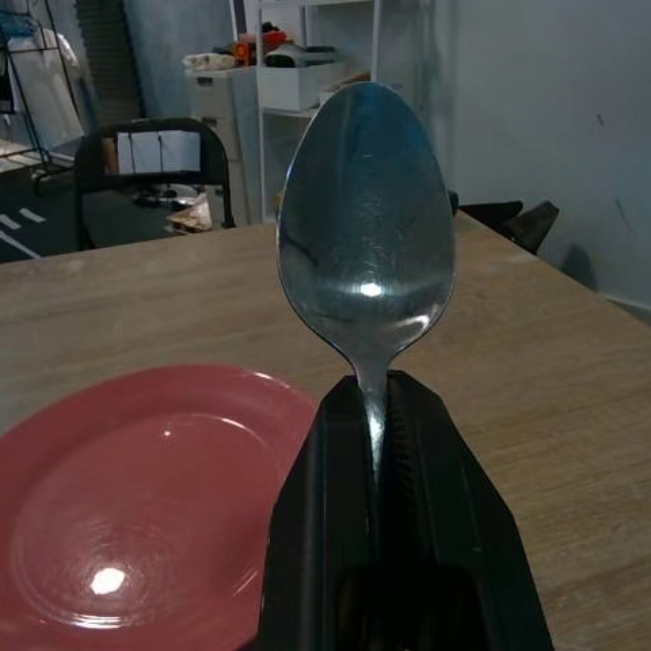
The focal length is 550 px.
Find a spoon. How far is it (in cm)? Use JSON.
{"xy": [365, 259], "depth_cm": 12.0}
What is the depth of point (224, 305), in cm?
49.5
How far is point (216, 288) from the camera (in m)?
0.530
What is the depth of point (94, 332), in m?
0.468
